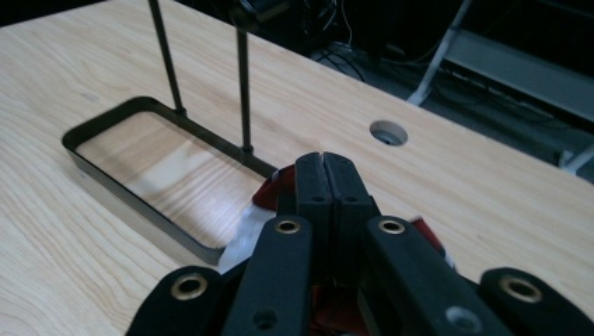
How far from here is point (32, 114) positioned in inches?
13.23

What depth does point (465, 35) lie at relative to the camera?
4.463 ft

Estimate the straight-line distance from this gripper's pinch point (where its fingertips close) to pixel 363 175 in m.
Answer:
0.23

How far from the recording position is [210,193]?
281 millimetres

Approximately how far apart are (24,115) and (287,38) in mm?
1444

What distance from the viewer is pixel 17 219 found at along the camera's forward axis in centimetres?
25.2

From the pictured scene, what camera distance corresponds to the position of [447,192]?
1.085ft

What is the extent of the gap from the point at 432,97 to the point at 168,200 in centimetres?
171.6

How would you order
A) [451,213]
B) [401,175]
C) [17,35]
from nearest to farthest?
[451,213] < [401,175] < [17,35]

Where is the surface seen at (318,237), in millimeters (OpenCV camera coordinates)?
(6, 19, 82)

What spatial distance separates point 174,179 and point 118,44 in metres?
0.30

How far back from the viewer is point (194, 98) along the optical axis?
1.270 feet

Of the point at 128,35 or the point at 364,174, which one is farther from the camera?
the point at 128,35

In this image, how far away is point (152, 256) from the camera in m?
0.24

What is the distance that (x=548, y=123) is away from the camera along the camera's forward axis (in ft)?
5.43

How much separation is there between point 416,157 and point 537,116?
1814 mm

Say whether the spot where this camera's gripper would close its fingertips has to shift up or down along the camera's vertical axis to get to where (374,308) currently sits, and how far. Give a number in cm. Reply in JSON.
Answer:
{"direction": "down", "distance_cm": 2.7}

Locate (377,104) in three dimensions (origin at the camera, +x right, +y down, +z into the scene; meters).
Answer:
(0.114, -0.089, 0.429)

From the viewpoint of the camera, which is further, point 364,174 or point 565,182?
point 565,182

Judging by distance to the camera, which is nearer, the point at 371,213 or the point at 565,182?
the point at 371,213

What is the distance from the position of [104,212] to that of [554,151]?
189.7 cm

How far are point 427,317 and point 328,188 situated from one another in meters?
0.05

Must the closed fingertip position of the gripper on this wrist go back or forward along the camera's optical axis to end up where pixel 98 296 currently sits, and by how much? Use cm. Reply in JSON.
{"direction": "forward", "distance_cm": 10.8}

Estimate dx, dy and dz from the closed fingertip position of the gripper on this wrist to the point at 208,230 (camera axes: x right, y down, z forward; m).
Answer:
(-0.084, 0.046, 0.145)

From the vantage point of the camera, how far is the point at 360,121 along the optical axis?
39.8cm

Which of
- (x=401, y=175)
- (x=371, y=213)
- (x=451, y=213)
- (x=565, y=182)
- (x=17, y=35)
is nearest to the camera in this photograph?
(x=371, y=213)

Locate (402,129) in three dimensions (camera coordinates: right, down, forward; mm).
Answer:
(139, -50, 399)
